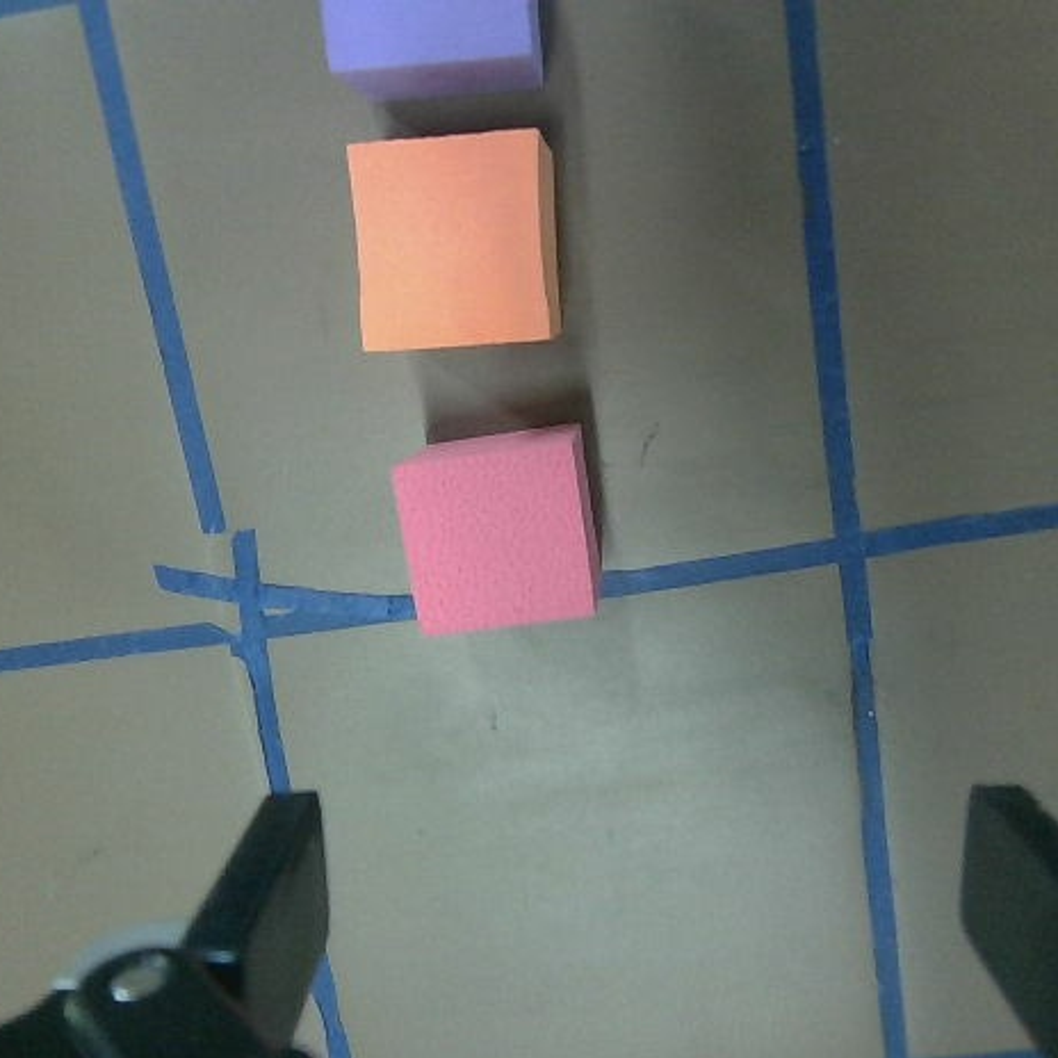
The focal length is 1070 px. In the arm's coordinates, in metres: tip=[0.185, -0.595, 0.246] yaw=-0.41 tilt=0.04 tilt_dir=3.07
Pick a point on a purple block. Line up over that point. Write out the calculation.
Purple block: pixel (395, 46)
Where the gripper would land: (639, 502)
Gap right in the image ≈ -0.070 m
Gap up in the image ≈ 0.147 m
Image right, in the arm's axes = (cos(yaw), sin(yaw)) = (cos(-0.41), sin(-0.41)) = (0.917, -0.399)
Image up, in the arm's axes = (-sin(yaw), cos(yaw)) = (0.399, 0.917)
Move = gap right * image right + gap up * image up = -0.070 * (0.917, -0.399) + 0.147 * (0.399, 0.917) = (-0.006, 0.163) m
Target = tip + move = (0.185, -0.595) + (-0.006, 0.163) = (0.179, -0.432) m
Length of the move = sqrt((-0.006)^2 + 0.163^2) = 0.163 m
Lined up before the move (within 0.02 m)? 0.163 >= 0.02, so no
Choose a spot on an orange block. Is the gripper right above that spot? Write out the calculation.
Orange block: pixel (454, 210)
Where the gripper would land: (639, 502)
Gap right in the image ≈ -0.055 m
Gap up in the image ≈ 0.101 m
Image right, in the arm's axes = (cos(yaw), sin(yaw)) = (cos(-0.41), sin(-0.41)) = (0.917, -0.399)
Image up, in the arm's axes = (-sin(yaw), cos(yaw)) = (0.399, 0.917)
Move = gap right * image right + gap up * image up = -0.055 * (0.917, -0.399) + 0.101 * (0.399, 0.917) = (-0.010, 0.115) m
Target = tip + move = (0.185, -0.595) + (-0.010, 0.115) = (0.175, -0.480) m
Length of the move = sqrt((-0.010)^2 + 0.115^2) = 0.115 m
Lined up (within 0.02 m)? 0.115 >= 0.02, so no
